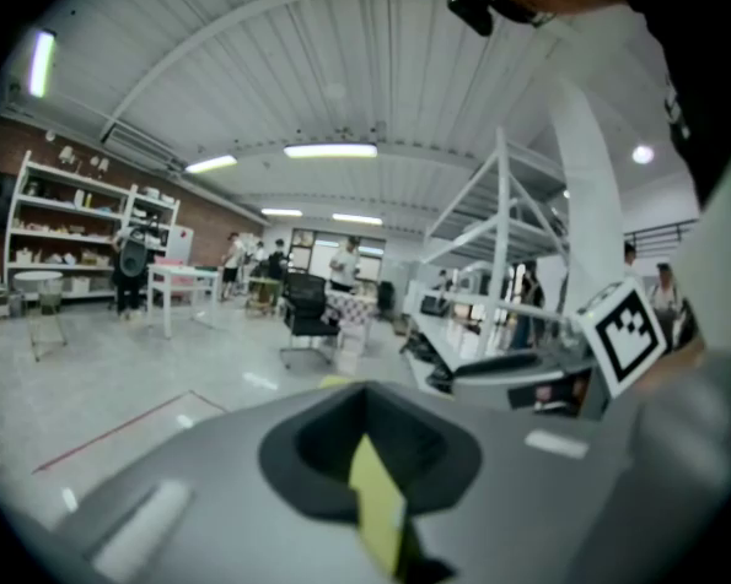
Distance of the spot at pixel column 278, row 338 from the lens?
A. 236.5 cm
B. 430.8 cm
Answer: A
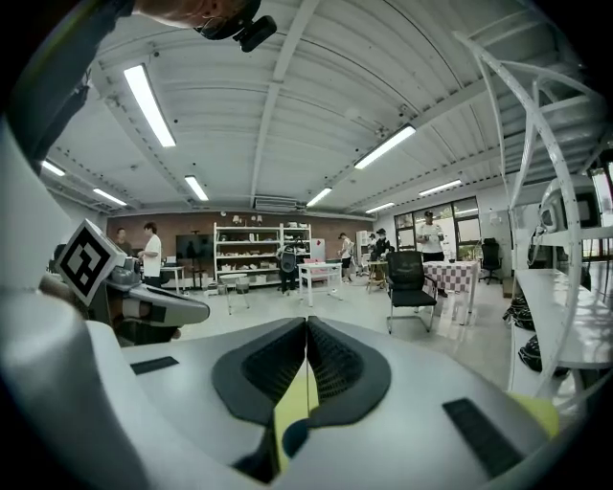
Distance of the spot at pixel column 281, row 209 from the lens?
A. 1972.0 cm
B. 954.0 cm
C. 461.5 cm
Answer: C
